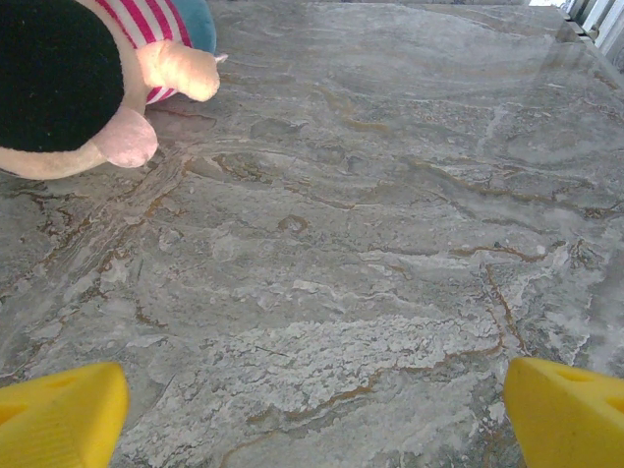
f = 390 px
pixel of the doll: (165,67)
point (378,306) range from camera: 6.7 inches
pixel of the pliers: no pliers in this image
